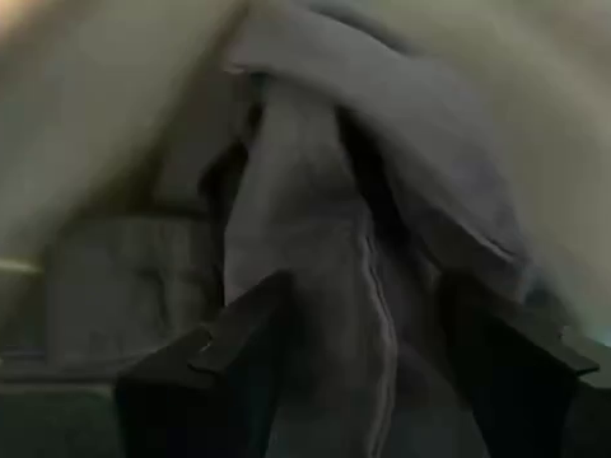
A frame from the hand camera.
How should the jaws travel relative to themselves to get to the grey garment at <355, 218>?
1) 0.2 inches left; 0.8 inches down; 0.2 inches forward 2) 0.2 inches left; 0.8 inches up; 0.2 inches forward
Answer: 2
